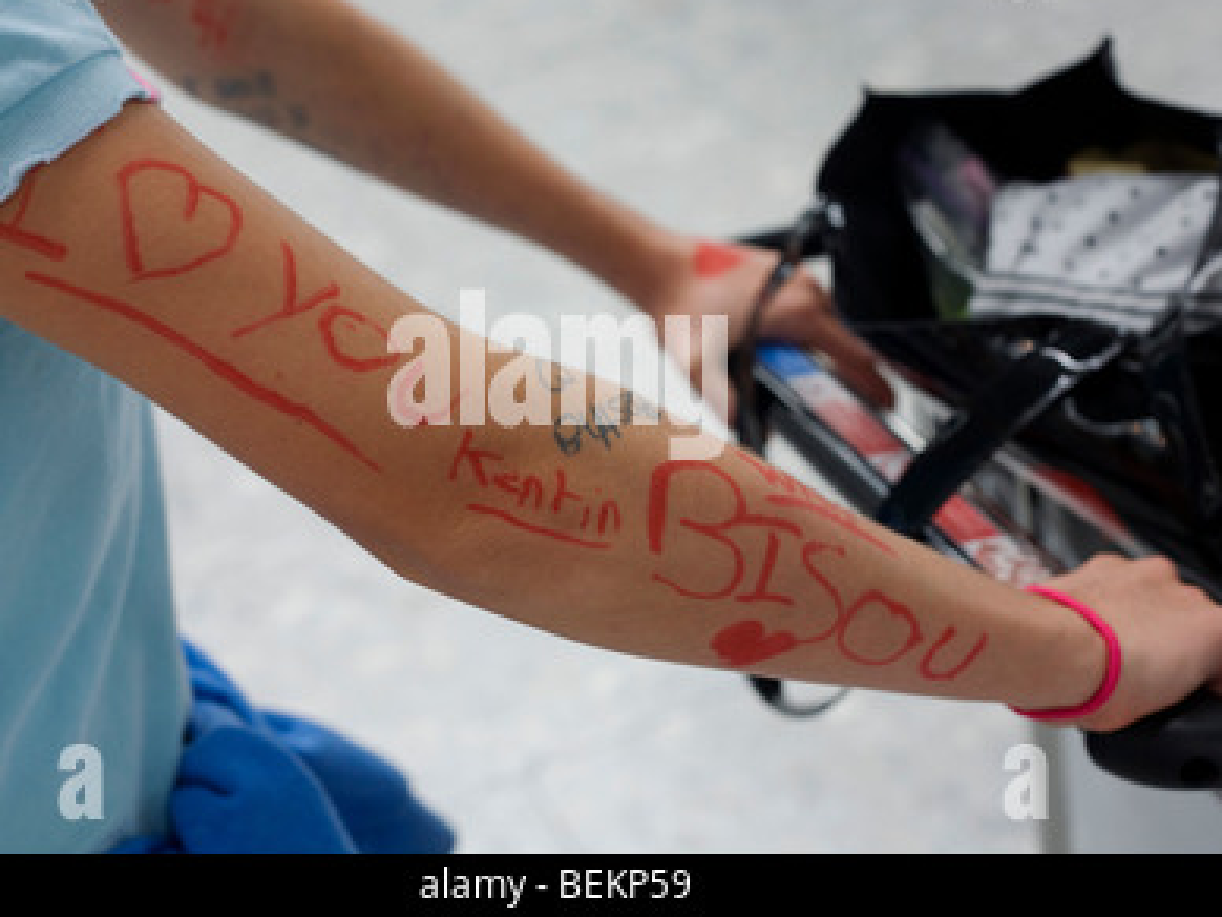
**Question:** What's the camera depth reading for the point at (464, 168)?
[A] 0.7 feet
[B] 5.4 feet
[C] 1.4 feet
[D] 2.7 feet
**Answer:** [B] 5.4 feet

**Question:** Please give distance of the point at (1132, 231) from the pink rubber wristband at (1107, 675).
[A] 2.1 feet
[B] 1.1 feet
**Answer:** [B] 1.1 feet

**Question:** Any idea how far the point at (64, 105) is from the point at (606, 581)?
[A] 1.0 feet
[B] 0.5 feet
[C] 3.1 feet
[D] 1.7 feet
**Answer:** [A] 1.0 feet

